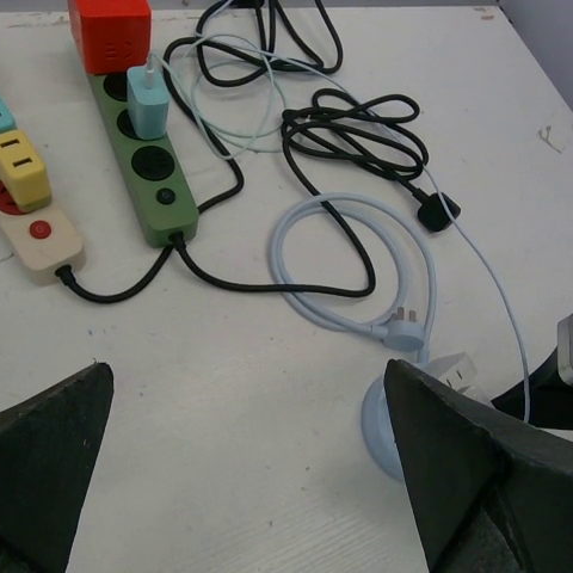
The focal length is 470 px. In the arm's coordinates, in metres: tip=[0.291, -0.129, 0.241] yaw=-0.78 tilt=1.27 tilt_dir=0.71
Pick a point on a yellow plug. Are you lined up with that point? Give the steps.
Yellow plug: pixel (19, 166)
Going straight down, the gripper lands at: (177, 443)
Gap right in the image ~ -0.131 m
Gap up in the image ~ 0.170 m
Image right, in the arm's axes = (cos(yaw), sin(yaw)) = (cos(-0.78), sin(-0.78)) = (0.711, -0.703)
Image up, in the arm's axes = (-sin(yaw), cos(yaw)) = (0.703, 0.711)
Move = gap right * image right + gap up * image up = -0.131 * (0.711, -0.703) + 0.170 * (0.703, 0.711) = (0.026, 0.213) m
New position = tip + move = (0.291, -0.129) + (0.026, 0.213) = (0.317, 0.084) m
Length of the move = sqrt(0.026**2 + 0.213**2) = 0.215 m
Lined up (within 0.02 m)? 0.215 >= 0.02, so no
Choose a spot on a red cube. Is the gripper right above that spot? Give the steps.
Red cube: pixel (109, 29)
Going straight down, the gripper lands at: (177, 443)
Gap right in the image ~ -0.092 m
Gap up in the image ~ 0.319 m
Image right, in the arm's axes = (cos(yaw), sin(yaw)) = (cos(-0.78), sin(-0.78)) = (0.711, -0.703)
Image up, in the arm's axes = (-sin(yaw), cos(yaw)) = (0.703, 0.711)
Move = gap right * image right + gap up * image up = -0.092 * (0.711, -0.703) + 0.319 * (0.703, 0.711) = (0.159, 0.291) m
New position = tip + move = (0.291, -0.129) + (0.159, 0.291) = (0.450, 0.162) m
Length of the move = sqrt(0.159**2 + 0.291**2) = 0.332 m
Lined up (within 0.02 m)? 0.332 >= 0.02, so no
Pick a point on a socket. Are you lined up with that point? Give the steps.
Socket: pixel (154, 179)
Going straight down, the gripper lands at: (177, 443)
Gap right in the image ~ -0.041 m
Gap up in the image ~ 0.210 m
Image right, in the arm's axes = (cos(yaw), sin(yaw)) = (cos(-0.78), sin(-0.78)) = (0.711, -0.703)
Image up, in the arm's axes = (-sin(yaw), cos(yaw)) = (0.703, 0.711)
Move = gap right * image right + gap up * image up = -0.041 * (0.711, -0.703) + 0.210 * (0.703, 0.711) = (0.118, 0.178) m
New position = tip + move = (0.291, -0.129) + (0.118, 0.178) = (0.409, 0.049) m
Length of the move = sqrt(0.118**2 + 0.178**2) = 0.214 m
Lined up (within 0.02 m)? 0.214 >= 0.02, so no
